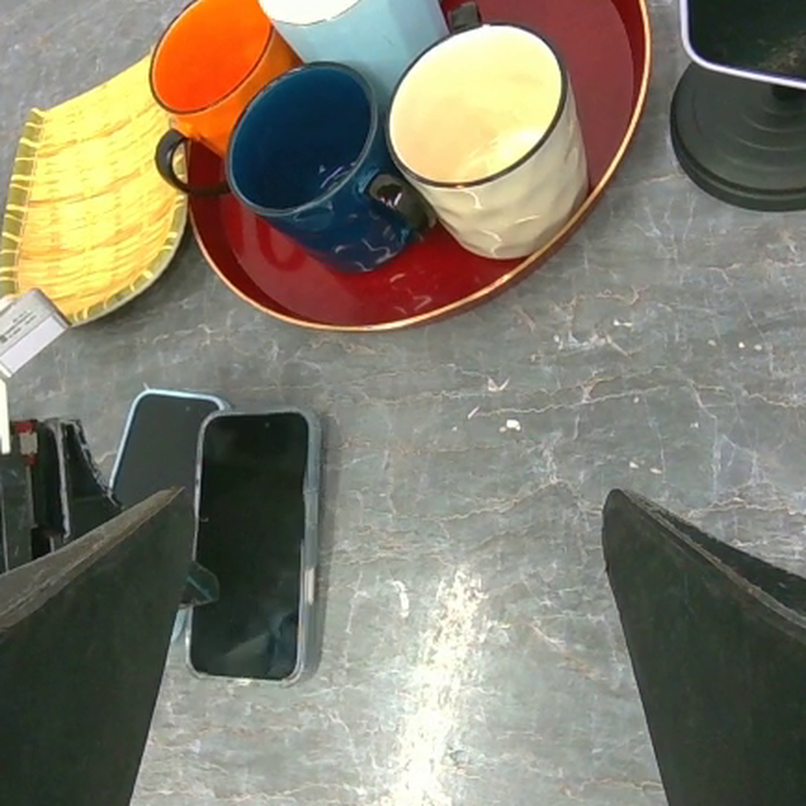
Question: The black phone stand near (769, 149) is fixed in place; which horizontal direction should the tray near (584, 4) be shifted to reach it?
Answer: right

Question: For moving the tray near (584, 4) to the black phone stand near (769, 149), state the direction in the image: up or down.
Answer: down

